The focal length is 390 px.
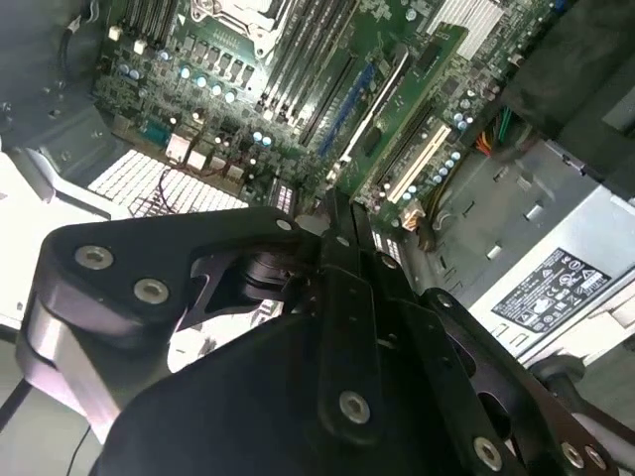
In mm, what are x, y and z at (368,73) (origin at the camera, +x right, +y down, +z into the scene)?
(43, -133, 322)

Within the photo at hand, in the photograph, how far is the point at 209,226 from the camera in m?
0.099

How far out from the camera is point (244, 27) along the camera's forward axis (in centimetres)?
31.1

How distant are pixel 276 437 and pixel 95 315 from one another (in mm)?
38

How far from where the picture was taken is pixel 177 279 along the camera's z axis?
3.12 inches

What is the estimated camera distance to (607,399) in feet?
6.443

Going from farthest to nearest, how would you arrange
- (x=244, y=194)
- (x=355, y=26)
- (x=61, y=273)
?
(x=244, y=194) → (x=355, y=26) → (x=61, y=273)

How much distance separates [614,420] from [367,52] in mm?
547

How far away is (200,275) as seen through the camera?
9.4 cm

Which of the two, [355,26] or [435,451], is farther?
[355,26]

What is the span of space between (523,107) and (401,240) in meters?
0.176

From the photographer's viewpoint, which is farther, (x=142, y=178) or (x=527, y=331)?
(x=142, y=178)

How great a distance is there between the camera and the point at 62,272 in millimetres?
68

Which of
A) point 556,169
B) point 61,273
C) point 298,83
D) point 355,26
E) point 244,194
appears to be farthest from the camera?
point 244,194

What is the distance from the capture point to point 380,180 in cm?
37.7

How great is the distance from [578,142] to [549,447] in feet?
0.705

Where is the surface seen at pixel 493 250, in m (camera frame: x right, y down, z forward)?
(0.128, 0.011, 0.282)

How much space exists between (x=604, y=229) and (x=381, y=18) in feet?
0.727

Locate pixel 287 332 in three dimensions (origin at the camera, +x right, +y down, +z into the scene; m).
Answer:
(-0.006, 0.021, 0.083)

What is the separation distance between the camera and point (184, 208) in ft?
1.014

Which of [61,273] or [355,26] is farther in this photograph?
[355,26]

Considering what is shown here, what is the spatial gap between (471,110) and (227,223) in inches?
12.20

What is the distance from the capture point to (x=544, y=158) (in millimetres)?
277
